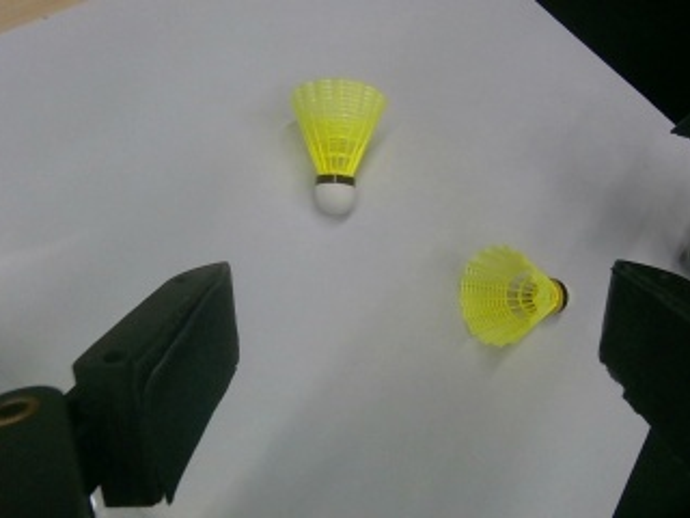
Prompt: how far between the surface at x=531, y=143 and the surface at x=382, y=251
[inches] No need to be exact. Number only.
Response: 7

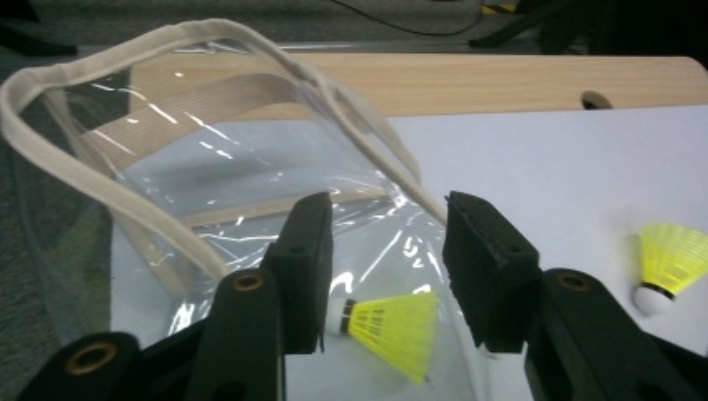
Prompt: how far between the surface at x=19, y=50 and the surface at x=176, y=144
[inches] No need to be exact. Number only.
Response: 46

